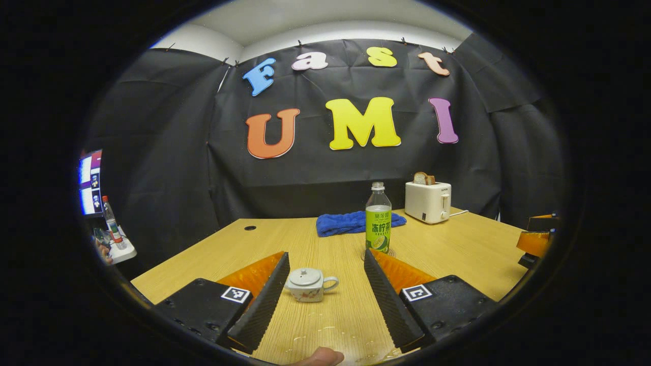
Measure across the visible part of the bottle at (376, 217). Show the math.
Physical size ≈ 5.3 cm
Opposite edges: (365, 217), (391, 217)
Size in the image = 391 - 365 = 26 px
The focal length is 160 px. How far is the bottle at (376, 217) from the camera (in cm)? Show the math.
Depth = focal length × physical size / size in the image = 160 × 5.3 / 26 = 32.6 cm
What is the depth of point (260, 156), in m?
0.751
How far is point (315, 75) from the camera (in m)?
0.715
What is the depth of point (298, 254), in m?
0.396
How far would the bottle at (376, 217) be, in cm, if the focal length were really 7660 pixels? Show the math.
Depth = focal length × physical size / size in the image = 7660 × 5.3 / 26 = 1561.5 cm
